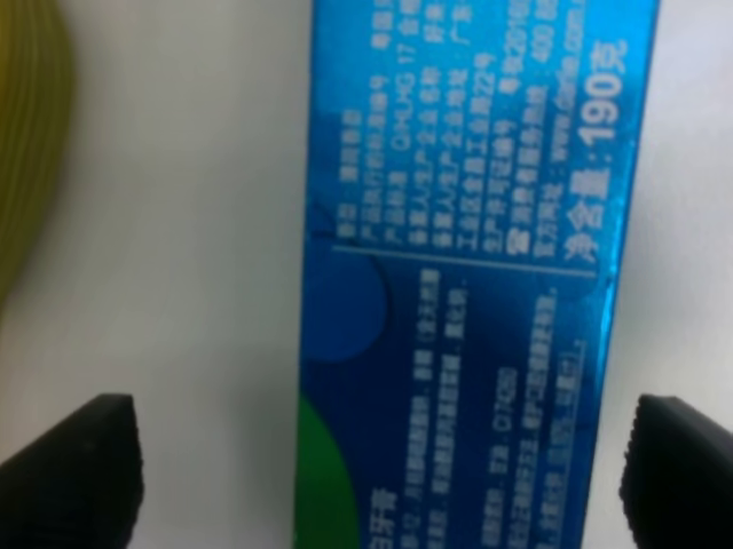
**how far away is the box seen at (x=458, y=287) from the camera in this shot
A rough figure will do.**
9 cm.

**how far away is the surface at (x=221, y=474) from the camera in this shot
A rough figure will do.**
17 cm.

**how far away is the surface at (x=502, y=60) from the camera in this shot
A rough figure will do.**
8 cm.

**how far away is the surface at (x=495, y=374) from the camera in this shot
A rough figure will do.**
9 cm.

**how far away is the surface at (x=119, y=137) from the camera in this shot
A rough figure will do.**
15 cm.

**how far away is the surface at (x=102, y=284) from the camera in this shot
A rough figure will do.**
16 cm.

